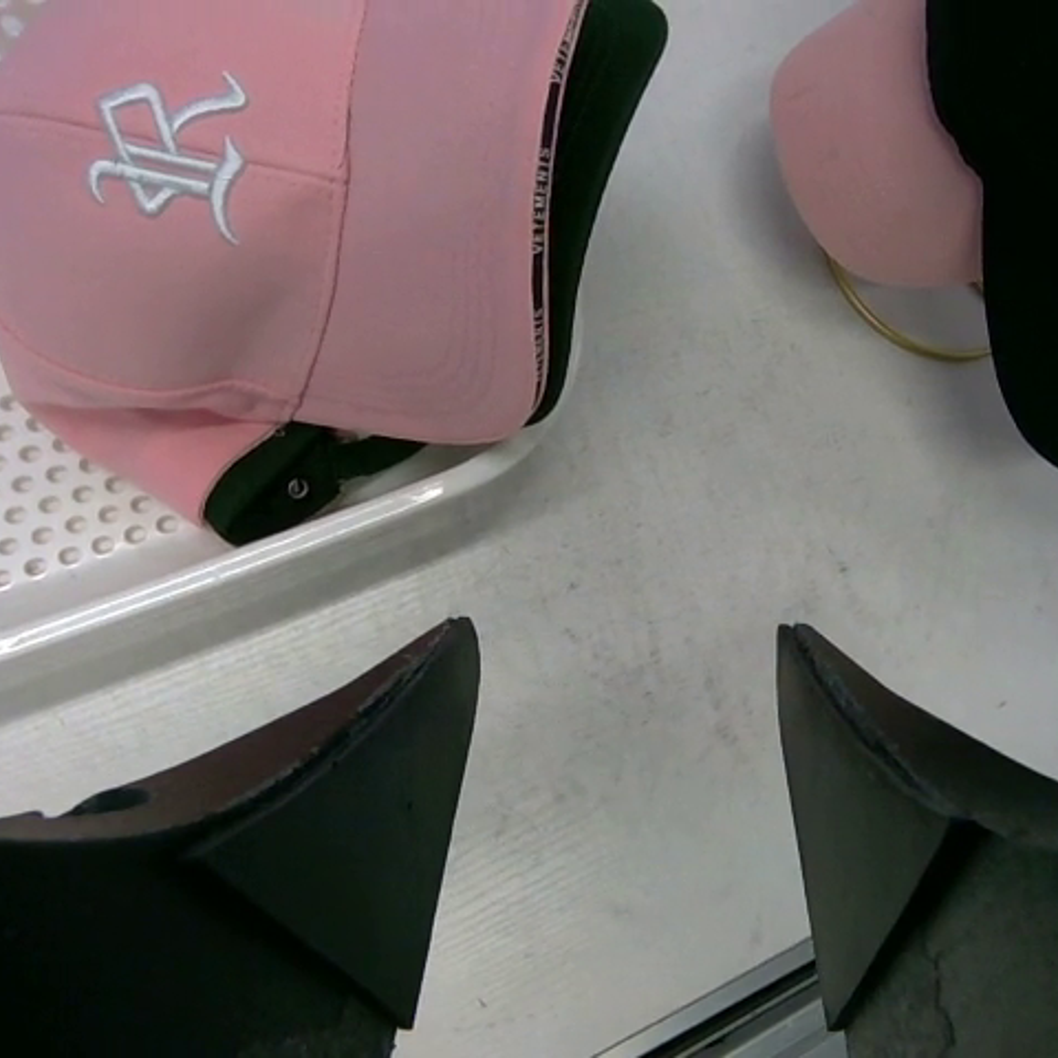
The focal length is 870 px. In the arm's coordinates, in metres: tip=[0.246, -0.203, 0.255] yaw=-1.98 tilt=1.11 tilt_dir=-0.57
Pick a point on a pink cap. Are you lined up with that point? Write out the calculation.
Pink cap: at (887, 192)
Going straight down, the gripper lands at: (483, 679)
Offset right in the image: about 0.144 m
Offset up in the image: about 0.199 m
Image right, in the arm's axes = (cos(yaw), sin(yaw)) = (cos(-1.98), sin(-1.98)) = (-0.398, -0.917)
Image up, in the arm's axes = (-sin(yaw), cos(yaw)) = (0.917, -0.398)
Move = offset right * image right + offset up * image up = 0.144 * (-0.398, -0.917) + 0.199 * (0.917, -0.398) = (0.125, -0.211) m
New position = tip + move = (0.246, -0.203) + (0.125, -0.211) = (0.371, -0.414) m
Distance to move = sqrt(0.125^2 + (-0.211)^2) = 0.245 m
Lined up (within 0.02 m)? 0.245 >= 0.02, so no
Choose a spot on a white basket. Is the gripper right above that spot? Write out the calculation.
White basket: at (69, 556)
Going straight down, the gripper lands at: (483, 679)
Offset right in the image: about -0.161 m
Offset up in the image: about 0.042 m
Image right, in the arm's axes = (cos(yaw), sin(yaw)) = (cos(-1.98), sin(-1.98)) = (-0.398, -0.917)
Image up, in the arm's axes = (-sin(yaw), cos(yaw)) = (0.917, -0.398)
Move = offset right * image right + offset up * image up = -0.161 * (-0.398, -0.917) + 0.042 * (0.917, -0.398) = (0.103, 0.131) m
New position = tip + move = (0.246, -0.203) + (0.103, 0.131) = (0.349, -0.072) m
Distance to move = sqrt(0.103^2 + 0.131^2) = 0.167 m
Lined up (within 0.02 m)? 0.167 >= 0.02, so no
